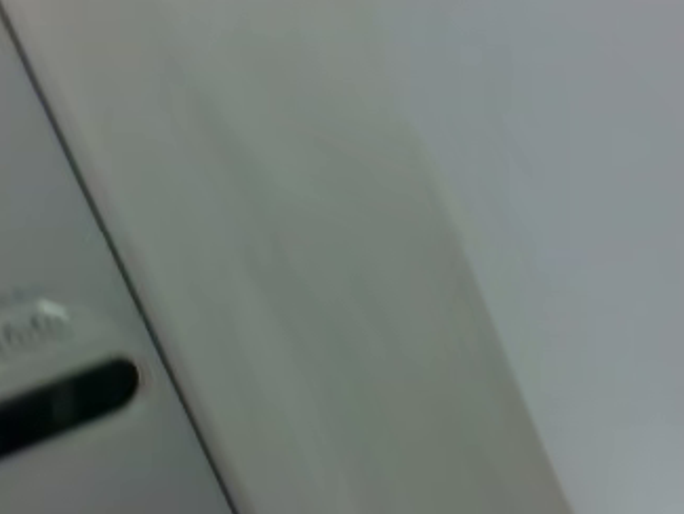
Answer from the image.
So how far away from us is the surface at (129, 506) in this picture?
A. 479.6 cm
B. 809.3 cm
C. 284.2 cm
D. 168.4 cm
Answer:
D
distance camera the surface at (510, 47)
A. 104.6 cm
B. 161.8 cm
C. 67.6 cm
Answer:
C
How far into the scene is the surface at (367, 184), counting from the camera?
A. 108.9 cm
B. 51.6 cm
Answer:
A
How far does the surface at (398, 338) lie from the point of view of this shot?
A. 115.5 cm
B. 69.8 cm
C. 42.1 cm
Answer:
A
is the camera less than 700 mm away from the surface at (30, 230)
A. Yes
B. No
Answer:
B
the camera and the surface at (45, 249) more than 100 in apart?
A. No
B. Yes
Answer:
A
